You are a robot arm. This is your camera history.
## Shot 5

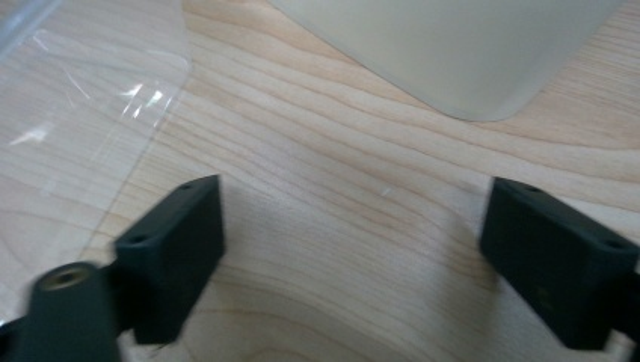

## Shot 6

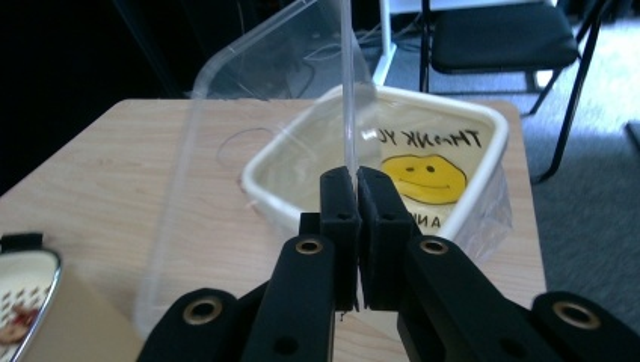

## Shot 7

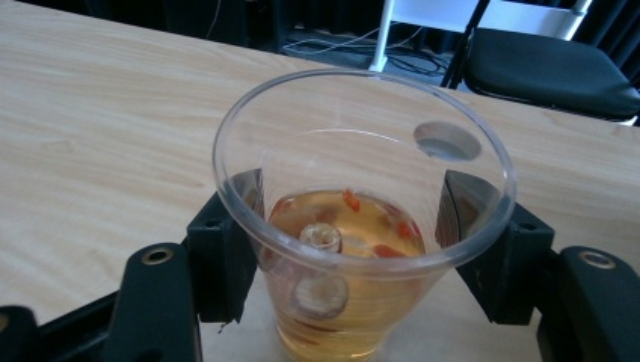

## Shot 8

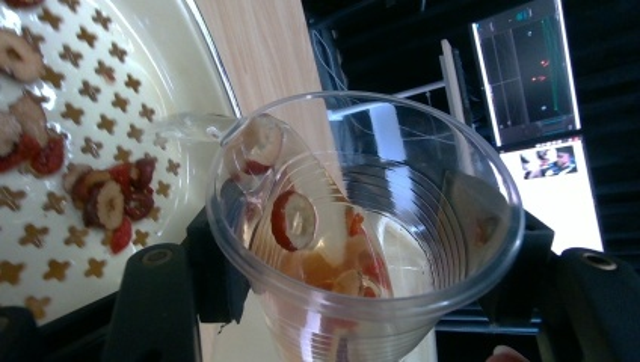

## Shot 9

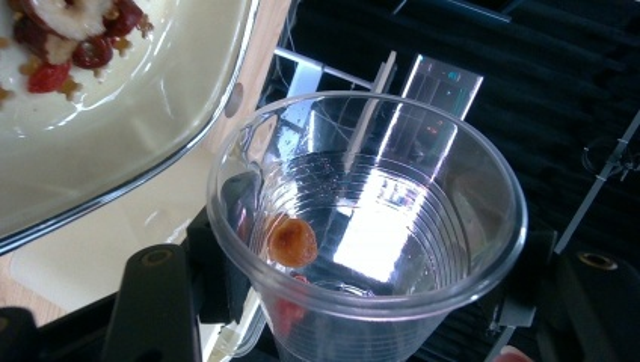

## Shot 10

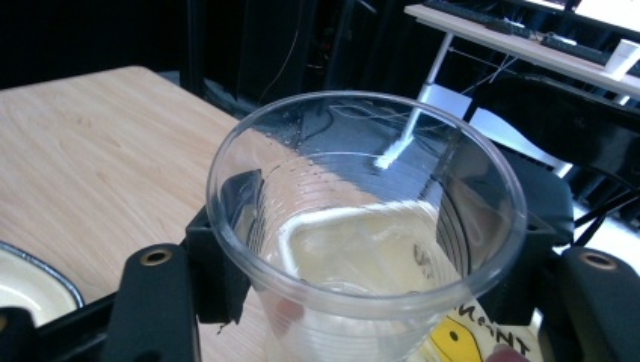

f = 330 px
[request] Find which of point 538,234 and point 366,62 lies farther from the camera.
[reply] point 366,62
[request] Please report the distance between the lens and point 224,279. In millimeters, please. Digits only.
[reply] 74
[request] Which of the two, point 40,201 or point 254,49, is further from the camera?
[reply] point 254,49
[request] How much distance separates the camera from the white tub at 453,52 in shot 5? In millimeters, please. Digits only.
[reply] 130
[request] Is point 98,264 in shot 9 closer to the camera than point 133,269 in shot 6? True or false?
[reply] true
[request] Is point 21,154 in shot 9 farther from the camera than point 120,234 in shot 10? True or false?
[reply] false
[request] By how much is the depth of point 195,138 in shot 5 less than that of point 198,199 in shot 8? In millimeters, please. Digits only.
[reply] 30
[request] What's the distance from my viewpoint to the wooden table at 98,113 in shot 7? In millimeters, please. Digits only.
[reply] 237
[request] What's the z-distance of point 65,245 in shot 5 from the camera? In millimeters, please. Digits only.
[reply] 104
